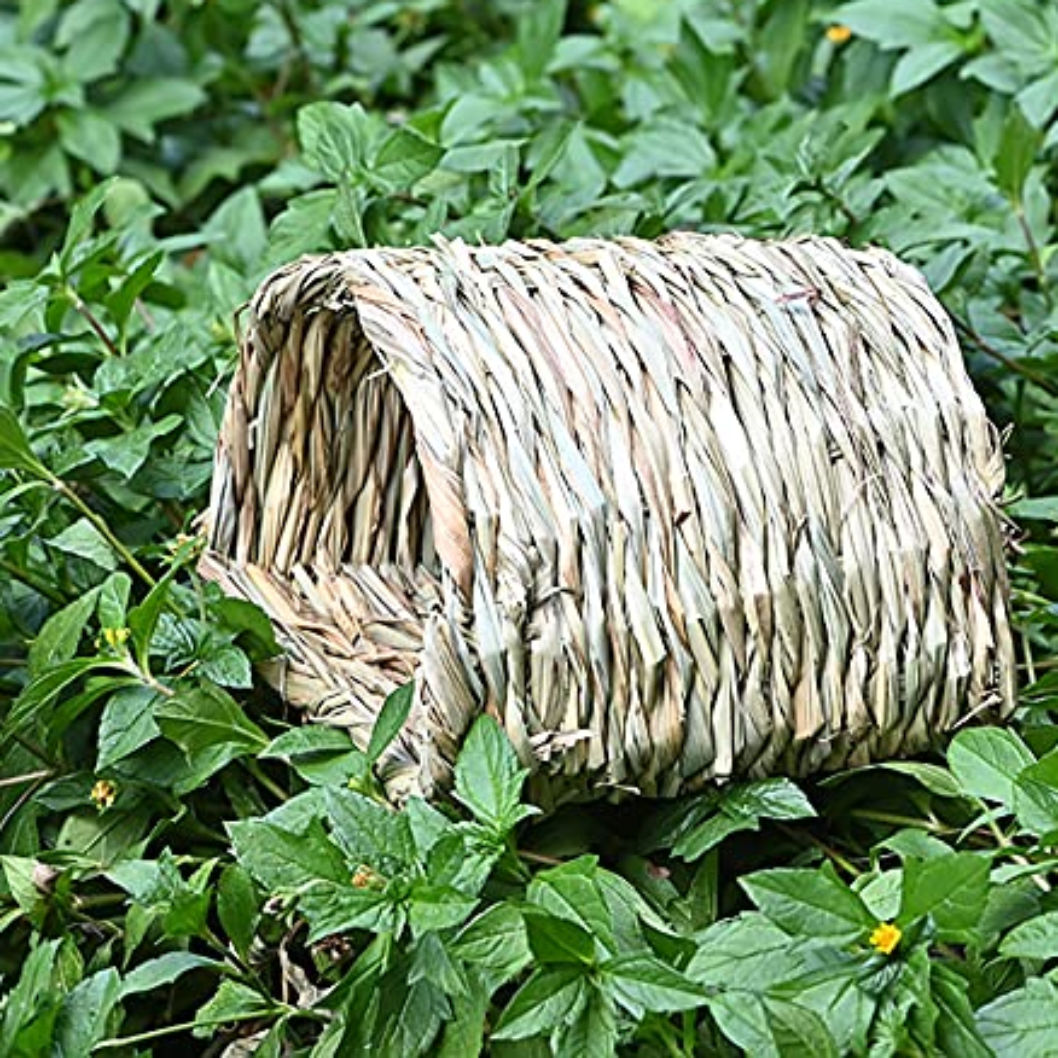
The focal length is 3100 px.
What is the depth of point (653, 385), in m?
1.07
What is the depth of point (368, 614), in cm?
120.4
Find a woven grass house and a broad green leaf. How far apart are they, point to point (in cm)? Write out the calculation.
Woven grass house: at (617, 503), depth ≈ 104.2 cm
Broad green leaf: at (810, 904), depth ≈ 96.9 cm
Gap across the image ≈ 13.8 cm
Depth gap = 104.2 − 96.9 = 7.3 cm
Total distance = √(gap across the image² + depth gap²) = √(13.8² + 7.3²) = 15.6 cm
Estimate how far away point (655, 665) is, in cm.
103.4
